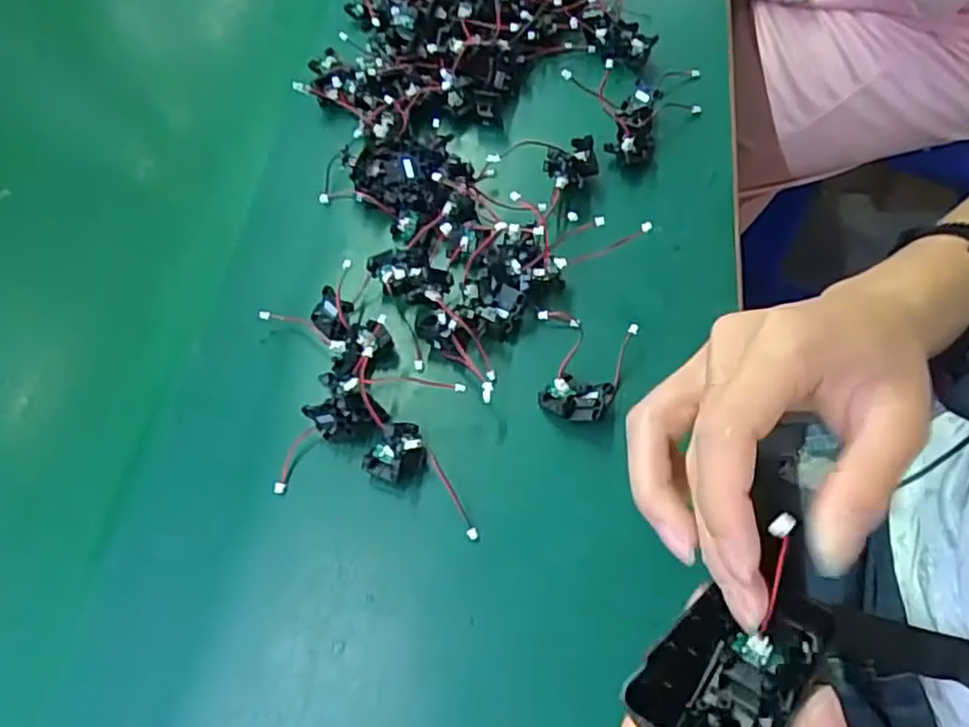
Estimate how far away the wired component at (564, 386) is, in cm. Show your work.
Edge pixels: (565, 313), (565, 421)
Actual size ≈ 5.7 cm
Size in pixels = 421 - 313 = 108 px
Focal length ≈ 700 px
Depth = focal length · actual size / size in pixels = 700 · 5.7 / 108 = 36.9 cm
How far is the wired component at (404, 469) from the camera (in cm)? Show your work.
Edge pixels: (363, 459), (479, 533)
Actual size ≈ 6.6 cm
Size in pixels = √((479 - 363)² + (533 - 459)²) = 138 px
Depth = focal length · actual size / size in pixels = 700 · 6.6 / 138 = 33.5 cm
